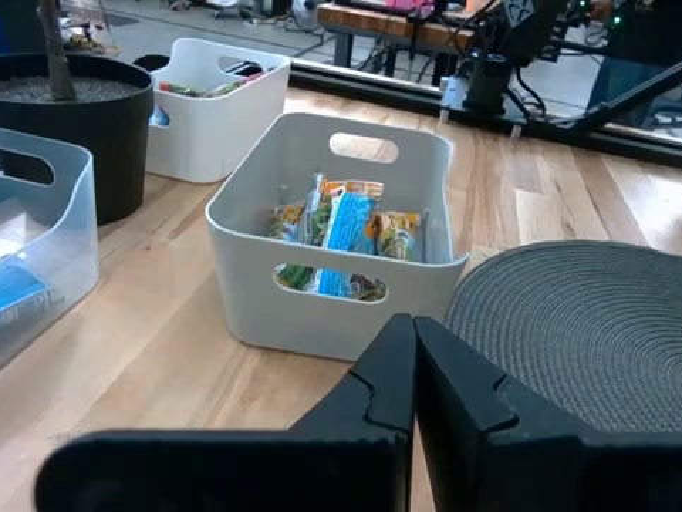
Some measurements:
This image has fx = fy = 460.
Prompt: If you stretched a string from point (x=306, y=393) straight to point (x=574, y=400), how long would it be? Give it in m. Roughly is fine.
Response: approximately 0.16 metres

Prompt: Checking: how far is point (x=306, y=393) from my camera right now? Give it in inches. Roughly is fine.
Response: approximately 10 inches

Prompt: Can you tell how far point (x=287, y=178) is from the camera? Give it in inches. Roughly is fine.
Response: approximately 16 inches

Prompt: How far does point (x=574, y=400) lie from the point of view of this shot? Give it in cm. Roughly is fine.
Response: approximately 26 centimetres

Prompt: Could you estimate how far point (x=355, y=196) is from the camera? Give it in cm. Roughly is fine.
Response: approximately 33 centimetres

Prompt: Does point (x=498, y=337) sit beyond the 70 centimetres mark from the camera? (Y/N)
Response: N

